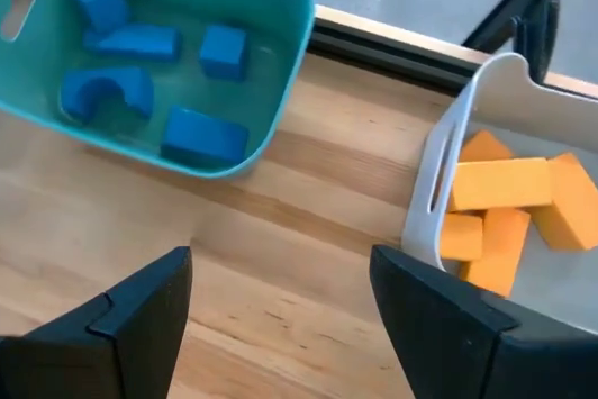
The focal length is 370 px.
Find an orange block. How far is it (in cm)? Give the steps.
Position in the image: (570, 220)
Edges: (567, 153), (567, 250)
Span in the image = 250 − 153 = 97 px
Real span ≈ 6.6 cm
Distance from the camera = focal length × real span ÷ span in the image = 370 × 6.6 ÷ 97 = 25.2 cm
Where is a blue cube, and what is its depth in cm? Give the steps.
Position in the image: (223, 52)
Edges: (201, 50), (245, 54)
Span in the image = √((245 − 201)² + (54 − 50)²) = 44 px
Real span ≈ 3.4 cm
Distance from the camera = focal length × real span ÷ span in the image = 370 × 3.4 ÷ 44 = 28.6 cm
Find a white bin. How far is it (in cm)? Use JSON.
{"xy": [547, 121], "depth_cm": 25.5}
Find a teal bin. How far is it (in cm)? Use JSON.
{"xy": [17, 67], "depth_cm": 26.4}
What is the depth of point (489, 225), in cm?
25.4
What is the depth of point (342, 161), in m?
0.290
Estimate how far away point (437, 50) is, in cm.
27.9
